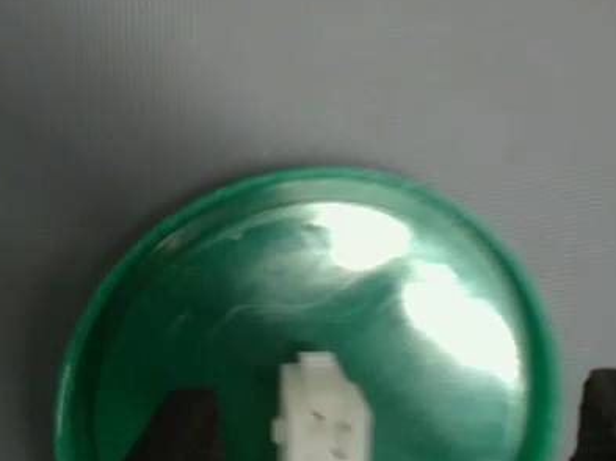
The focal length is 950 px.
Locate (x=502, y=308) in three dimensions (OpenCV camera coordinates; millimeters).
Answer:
(35, 14, 171)

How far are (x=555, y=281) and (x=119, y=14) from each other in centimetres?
9.1

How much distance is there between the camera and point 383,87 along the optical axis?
0.164m

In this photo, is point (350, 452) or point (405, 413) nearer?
point (350, 452)

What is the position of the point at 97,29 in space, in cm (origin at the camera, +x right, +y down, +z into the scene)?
(-3.4, -3.3, 15.7)

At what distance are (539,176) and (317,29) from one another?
49mm

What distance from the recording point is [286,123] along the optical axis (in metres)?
0.164

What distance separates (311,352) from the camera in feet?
0.552

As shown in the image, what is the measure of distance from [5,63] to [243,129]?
0.040 m

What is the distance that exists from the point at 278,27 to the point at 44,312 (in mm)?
63

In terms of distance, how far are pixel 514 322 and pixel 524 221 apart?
0.018 meters

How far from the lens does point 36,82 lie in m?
0.158

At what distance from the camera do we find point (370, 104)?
0.165m

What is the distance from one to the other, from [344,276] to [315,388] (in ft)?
0.068

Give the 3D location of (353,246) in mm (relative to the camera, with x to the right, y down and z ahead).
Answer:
(8, 3, 166)

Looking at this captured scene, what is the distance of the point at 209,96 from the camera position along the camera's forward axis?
16.1 cm

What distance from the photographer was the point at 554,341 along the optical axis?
17.9cm

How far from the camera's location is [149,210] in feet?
0.536

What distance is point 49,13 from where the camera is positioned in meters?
0.156

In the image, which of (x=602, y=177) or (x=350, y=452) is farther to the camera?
(x=602, y=177)

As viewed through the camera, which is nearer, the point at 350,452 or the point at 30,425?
the point at 350,452
